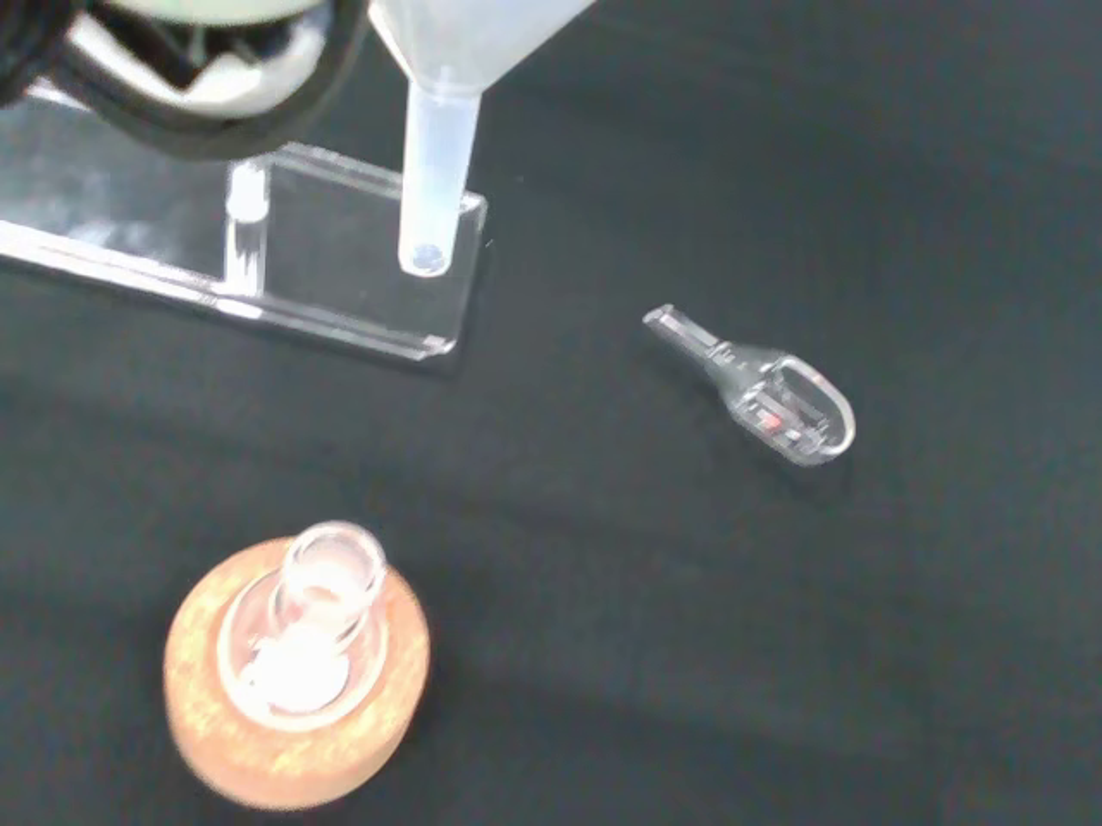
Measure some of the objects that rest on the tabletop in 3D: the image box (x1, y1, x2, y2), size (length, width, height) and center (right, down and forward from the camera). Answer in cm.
1. round cork stand: [164, 537, 429, 811]; [7.7, 7.3, 3.4]; [-8.1, 8.6, 33.4] cm

